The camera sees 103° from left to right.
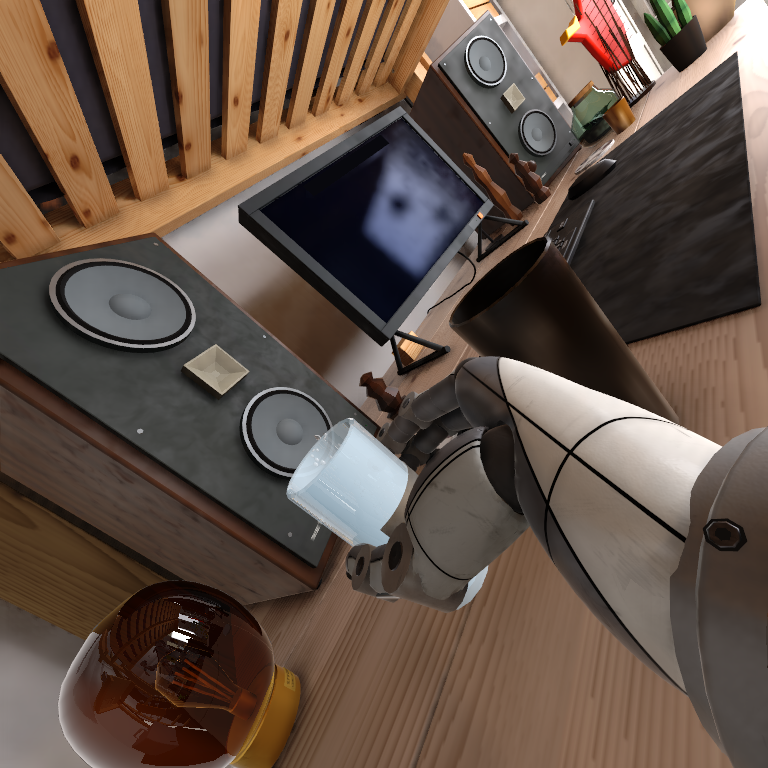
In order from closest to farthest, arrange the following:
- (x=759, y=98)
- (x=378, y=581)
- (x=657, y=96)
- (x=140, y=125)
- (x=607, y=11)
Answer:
(x=378, y=581)
(x=759, y=98)
(x=140, y=125)
(x=657, y=96)
(x=607, y=11)

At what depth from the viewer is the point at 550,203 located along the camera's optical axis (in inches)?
37.29

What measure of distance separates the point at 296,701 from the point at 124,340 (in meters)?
0.460

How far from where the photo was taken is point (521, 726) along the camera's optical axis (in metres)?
0.167

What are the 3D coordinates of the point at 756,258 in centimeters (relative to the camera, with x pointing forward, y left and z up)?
(25.4, -31.2, 10.5)

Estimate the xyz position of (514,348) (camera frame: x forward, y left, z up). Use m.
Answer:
(0.187, -0.081, 0.022)

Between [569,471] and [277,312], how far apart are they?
3.502ft

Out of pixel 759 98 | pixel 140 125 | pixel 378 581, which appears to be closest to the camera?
pixel 378 581

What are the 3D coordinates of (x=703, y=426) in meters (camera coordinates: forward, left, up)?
(0.200, -0.211, -0.028)

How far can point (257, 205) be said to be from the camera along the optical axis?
660mm

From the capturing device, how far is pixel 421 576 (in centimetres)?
9.2

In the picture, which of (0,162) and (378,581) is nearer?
(378,581)

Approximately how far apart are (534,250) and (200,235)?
3.552ft

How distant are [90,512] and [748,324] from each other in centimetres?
84.2

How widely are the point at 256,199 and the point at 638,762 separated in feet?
2.849

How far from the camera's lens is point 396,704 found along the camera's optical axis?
0.228 metres

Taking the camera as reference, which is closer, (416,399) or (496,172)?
(416,399)

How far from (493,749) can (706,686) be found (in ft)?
0.700

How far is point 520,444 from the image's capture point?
7.5 centimetres

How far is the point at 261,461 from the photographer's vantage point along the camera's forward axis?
43.4 centimetres

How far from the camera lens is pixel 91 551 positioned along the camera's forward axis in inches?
21.69

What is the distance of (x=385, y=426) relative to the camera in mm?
194

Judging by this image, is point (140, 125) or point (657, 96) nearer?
point (140, 125)
